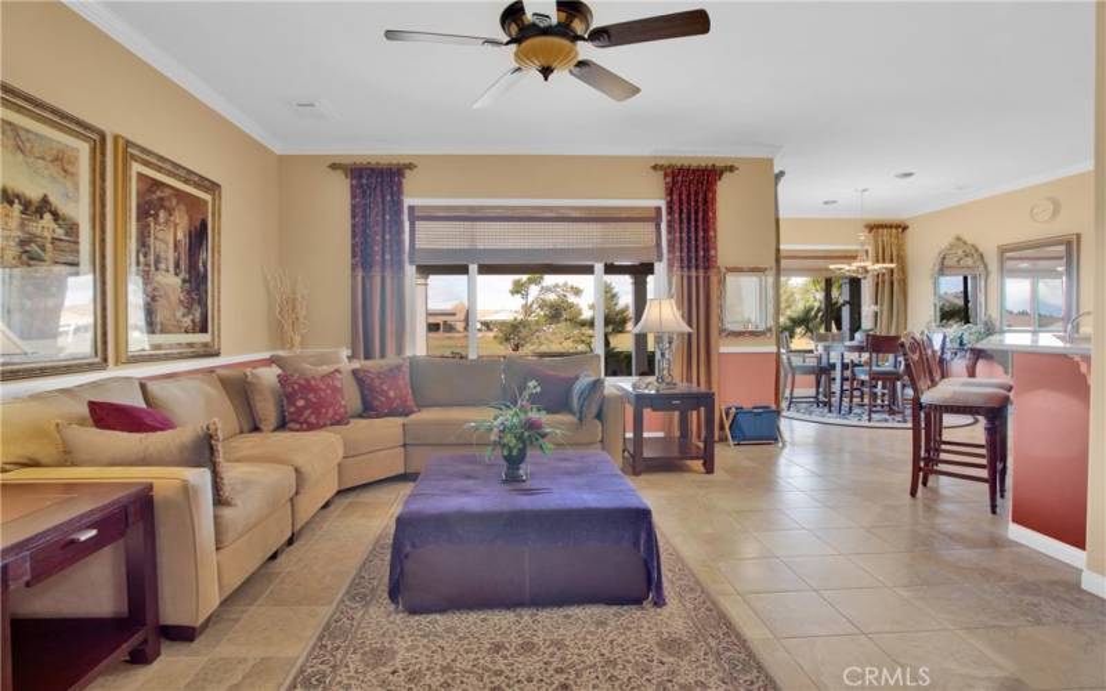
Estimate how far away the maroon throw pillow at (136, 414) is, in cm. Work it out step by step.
Edges: (88, 414), (175, 424)
Real size ≈ 37.1 cm
Apparent size = √((175 - 88)² + (424 - 414)²) = 88 px
Focal length ≈ 560 px
Distance from the camera = focal length × real size / apparent size = 560 × 37.1 / 88 = 236.1 cm
